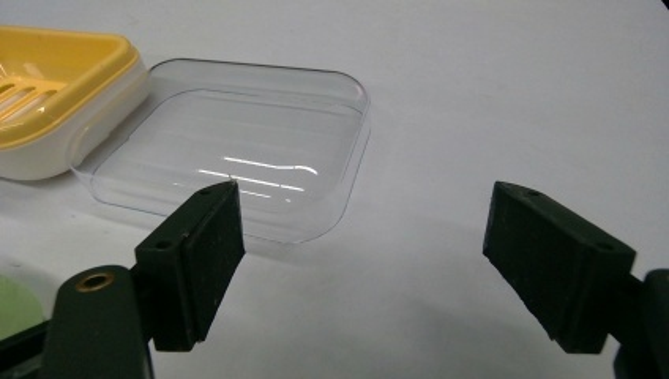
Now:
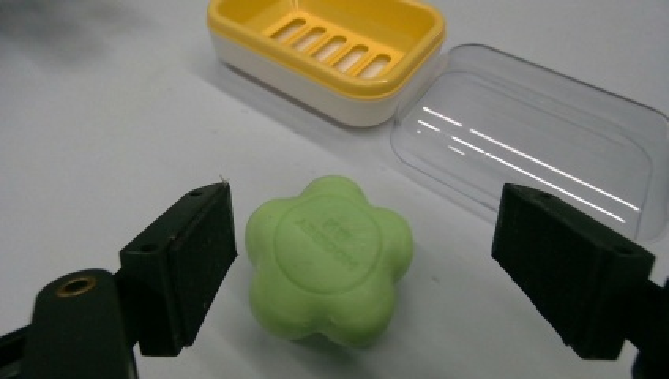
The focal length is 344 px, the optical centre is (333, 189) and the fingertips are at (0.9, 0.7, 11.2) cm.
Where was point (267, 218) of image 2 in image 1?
out of view
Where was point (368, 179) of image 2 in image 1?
[49, 232]
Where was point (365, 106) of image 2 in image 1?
[23, 154]
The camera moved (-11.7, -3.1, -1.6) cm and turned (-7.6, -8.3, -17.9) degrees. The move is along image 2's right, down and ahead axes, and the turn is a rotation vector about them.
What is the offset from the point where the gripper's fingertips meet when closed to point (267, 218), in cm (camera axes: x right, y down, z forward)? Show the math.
In image 1: out of view, so can't triangulate
Depth ~ 12.5 cm
Right of the camera = (x - centre x) * depth / focal length = (267 - 333) * 12.5 / 344 = -2.4 cm
Down from the camera = (y - centre y) * depth / focal length = (218 - 189) * 12.5 / 344 = 1.1 cm
Offset = (right, down, depth) - fingertips = (-2.4, 1.1, 12.5) - (0.9, 0.7, 11.2) = (-3.3, 0.4, 1.3) cm
If I closed now, would that point be between the fingertips? maybe
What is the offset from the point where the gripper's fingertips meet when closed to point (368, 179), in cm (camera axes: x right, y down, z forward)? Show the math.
In image 1: (49, 232)
Lens distortion: small
With the camera's turn undone = (49, 232) rotated by (7.6, 8.3, 17.9) degrees = (129, 111)
Parallax in x = 129 - 368 = -239 px
Pixels from centre = 129 - 333 = -204 px
Depth = (focal length * move right - pixels from centre * move ahead) / parallax = (344 * (-11.7) - (-204) * (-1.6)) / (-239) = (-4024.8 - 326.4) / (-239) = -4351.2 / (-239) = 18.2 cm
Right of the camera = (x - centre x) * depth / focal length = (368 - 333) * 18.2 / 344 = 1.9 cm
Down from the camera = (y - centre y) * depth / focal length = (179 - 189) * 18.2 / 344 = -0.5 cm
Offset = (right, down, depth) - fingertips = (1.9, -0.5, 18.2) - (0.9, 0.7, 11.2) = (1.0, -1.2, 7.0) cm
If I closed now, would that point be between the fingertips? no
